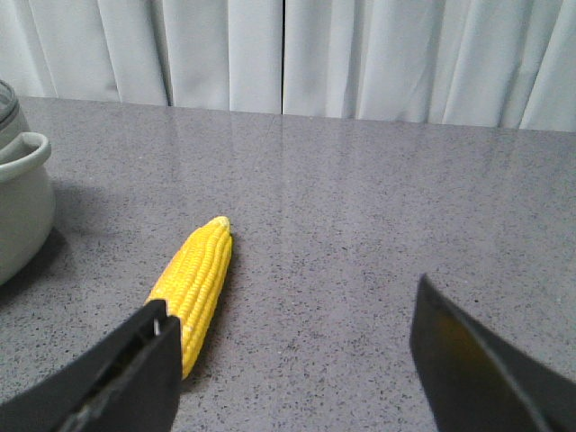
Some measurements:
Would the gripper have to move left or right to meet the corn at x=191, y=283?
left
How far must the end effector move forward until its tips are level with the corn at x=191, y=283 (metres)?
0.192
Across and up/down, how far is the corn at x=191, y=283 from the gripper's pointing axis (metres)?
0.075 left and 0.099 down
